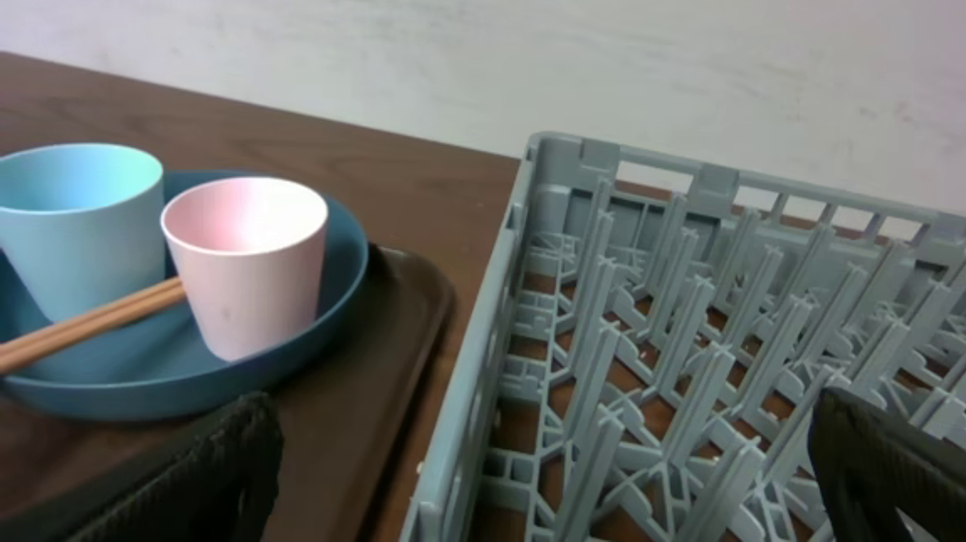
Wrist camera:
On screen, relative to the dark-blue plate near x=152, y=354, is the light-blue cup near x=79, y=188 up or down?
Up.
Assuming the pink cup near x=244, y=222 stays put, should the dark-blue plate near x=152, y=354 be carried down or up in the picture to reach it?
Up.
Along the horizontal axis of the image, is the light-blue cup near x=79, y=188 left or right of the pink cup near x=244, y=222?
Left.
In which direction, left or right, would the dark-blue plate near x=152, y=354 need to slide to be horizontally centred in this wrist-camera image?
Right.
